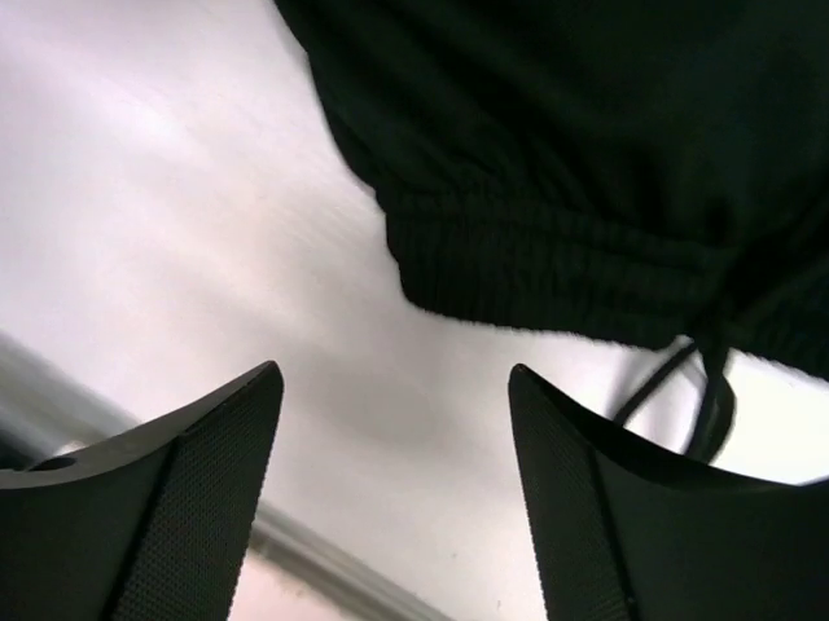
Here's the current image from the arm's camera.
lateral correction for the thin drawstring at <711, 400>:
5 inches right.
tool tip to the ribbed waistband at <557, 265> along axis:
2 inches.
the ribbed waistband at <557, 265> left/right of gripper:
Right.
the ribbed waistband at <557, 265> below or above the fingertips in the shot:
Above.
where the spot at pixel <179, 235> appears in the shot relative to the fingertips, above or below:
Above.
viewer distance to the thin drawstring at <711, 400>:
8 inches.
